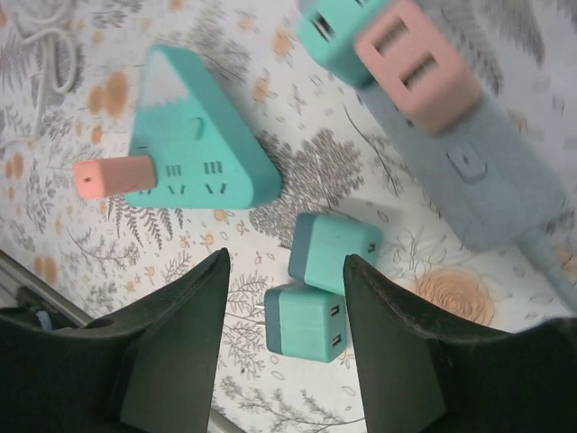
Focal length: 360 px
Operator: Can you tell how far the salmon plug located at x=110, y=177 is from the camera?
Robot: 9.7 inches
Operator: What distance is the triangular teal socket located at x=194, y=135 from the robot's fingertips?
Robot: 5.1 inches
Operator: Must the end effector translate rightward to align with the salmon plug located at x=110, y=177? Answer yes or no.
Robot: No
